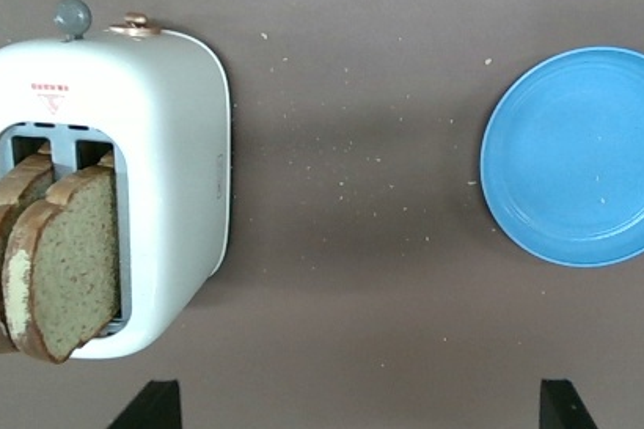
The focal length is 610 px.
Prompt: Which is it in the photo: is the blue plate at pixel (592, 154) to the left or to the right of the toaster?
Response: right

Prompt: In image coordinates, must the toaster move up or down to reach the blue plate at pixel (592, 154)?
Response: down

